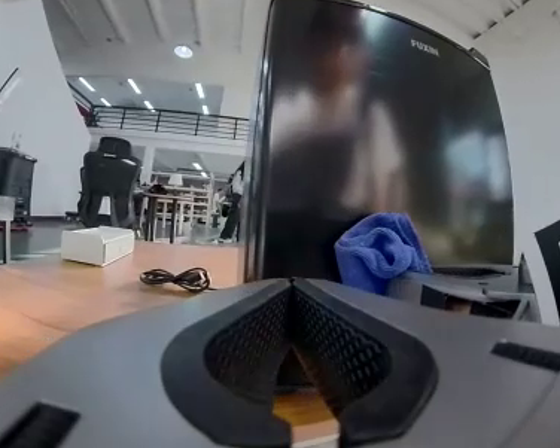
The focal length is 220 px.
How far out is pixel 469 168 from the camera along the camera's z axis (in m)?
0.24

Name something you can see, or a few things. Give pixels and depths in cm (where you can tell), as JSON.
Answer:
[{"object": "cable", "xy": [173, 277]}, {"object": "white box", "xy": [99, 246], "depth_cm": 55.4}, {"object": "cloth", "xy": [385, 246], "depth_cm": 16.8}]

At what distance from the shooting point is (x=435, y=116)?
218 millimetres

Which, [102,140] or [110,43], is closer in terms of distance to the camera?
[102,140]

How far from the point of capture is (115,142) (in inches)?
63.01

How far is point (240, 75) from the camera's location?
15.576 ft

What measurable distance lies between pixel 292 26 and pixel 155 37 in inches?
237.27

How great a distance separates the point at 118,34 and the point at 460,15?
6.51 metres

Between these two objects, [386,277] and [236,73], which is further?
[236,73]

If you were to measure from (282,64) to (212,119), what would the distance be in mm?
5908

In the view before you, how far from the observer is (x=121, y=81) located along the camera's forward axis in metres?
4.42

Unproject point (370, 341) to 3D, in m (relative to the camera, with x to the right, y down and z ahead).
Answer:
(0.029, 0.041, 0.072)

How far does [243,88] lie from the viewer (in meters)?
4.91

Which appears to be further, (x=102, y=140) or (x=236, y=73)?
(x=236, y=73)

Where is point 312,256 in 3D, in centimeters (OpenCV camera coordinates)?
(2.8, 2.9, 20.2)

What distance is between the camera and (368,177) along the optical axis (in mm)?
206

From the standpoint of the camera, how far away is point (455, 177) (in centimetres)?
23.1

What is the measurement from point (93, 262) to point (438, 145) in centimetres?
81.7
